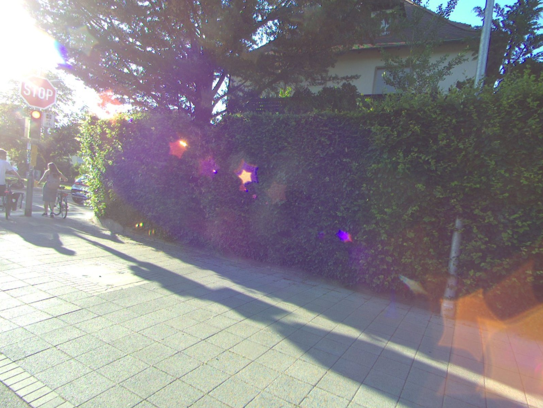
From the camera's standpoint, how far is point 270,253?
639 centimetres

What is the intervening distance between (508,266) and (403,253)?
1.34m

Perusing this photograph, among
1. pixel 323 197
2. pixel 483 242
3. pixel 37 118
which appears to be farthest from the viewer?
pixel 37 118

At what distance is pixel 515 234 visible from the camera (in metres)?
4.31

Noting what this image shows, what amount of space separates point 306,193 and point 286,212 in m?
0.52

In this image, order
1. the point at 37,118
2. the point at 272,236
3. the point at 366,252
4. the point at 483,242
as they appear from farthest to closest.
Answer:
the point at 37,118, the point at 272,236, the point at 366,252, the point at 483,242

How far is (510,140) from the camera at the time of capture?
14.0 feet

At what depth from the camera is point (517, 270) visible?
430 cm

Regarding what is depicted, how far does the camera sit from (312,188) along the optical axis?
580 centimetres

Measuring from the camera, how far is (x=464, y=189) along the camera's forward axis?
4.63 meters

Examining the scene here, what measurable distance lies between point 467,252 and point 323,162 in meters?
2.54

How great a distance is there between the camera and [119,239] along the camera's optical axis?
8.02 metres

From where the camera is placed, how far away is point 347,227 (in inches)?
218

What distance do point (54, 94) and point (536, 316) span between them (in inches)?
497

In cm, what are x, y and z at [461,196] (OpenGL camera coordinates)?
(267, 10, -466)

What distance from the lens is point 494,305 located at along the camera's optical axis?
448 cm

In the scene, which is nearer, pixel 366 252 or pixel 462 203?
pixel 462 203

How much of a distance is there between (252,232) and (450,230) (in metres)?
3.42

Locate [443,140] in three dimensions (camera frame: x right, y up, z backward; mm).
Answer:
(2437, 859, -4713)

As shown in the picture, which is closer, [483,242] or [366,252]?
[483,242]

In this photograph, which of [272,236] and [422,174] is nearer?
[422,174]

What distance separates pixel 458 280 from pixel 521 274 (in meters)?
0.73

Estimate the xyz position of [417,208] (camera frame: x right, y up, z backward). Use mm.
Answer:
(2121, -70, -4816)
